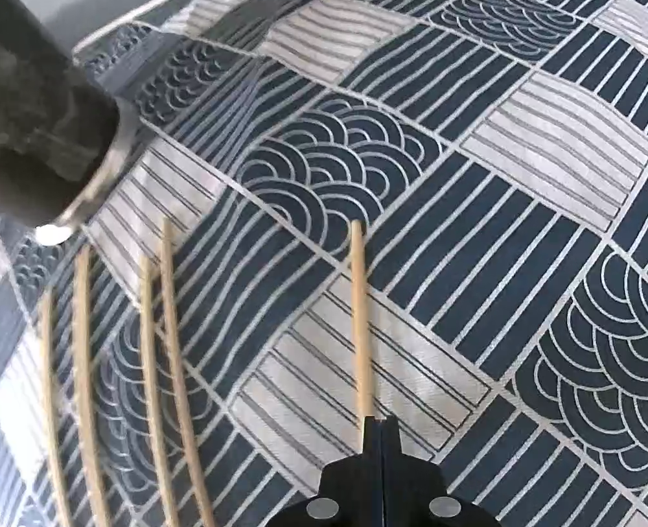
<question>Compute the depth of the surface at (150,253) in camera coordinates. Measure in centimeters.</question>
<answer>about 19.7 cm</answer>
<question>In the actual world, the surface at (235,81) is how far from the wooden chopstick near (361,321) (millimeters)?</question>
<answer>about 175 mm</answer>
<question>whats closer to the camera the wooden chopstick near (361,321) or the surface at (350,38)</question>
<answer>the wooden chopstick near (361,321)</answer>
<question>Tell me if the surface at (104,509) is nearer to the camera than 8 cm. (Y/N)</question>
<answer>N</answer>
